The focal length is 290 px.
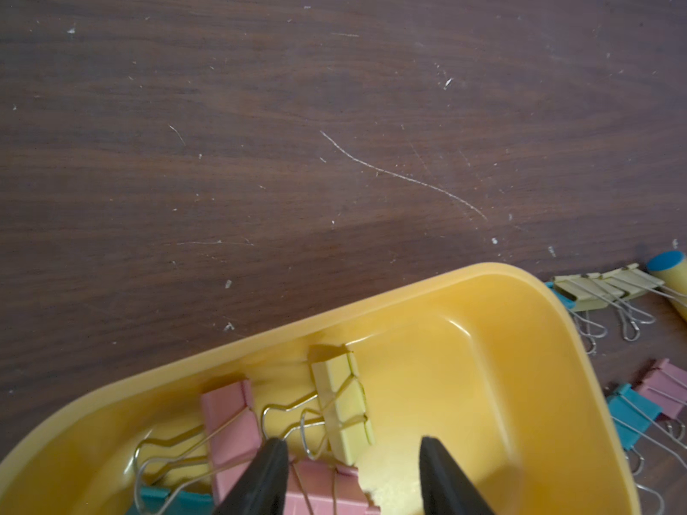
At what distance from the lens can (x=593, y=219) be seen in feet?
0.878

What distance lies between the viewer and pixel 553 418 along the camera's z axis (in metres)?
0.156

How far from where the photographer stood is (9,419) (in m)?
0.132

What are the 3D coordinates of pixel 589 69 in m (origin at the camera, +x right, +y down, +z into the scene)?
(0.263, -0.187, 0.316)

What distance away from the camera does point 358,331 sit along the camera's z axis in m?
0.180

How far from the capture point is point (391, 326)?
18.8cm

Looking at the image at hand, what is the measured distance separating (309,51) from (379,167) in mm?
97

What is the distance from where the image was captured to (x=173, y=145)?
0.602 feet

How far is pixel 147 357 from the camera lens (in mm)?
152

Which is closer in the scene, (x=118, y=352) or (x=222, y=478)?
(x=222, y=478)

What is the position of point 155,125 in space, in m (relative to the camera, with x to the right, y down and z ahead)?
(-0.114, -0.074, 0.184)

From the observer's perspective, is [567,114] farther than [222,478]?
Yes

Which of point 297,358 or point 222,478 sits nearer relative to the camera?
point 222,478

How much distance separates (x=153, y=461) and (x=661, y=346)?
1.318ft

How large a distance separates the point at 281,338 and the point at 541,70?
1.154ft

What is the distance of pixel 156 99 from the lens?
18.8cm

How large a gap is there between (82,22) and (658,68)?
56.6cm
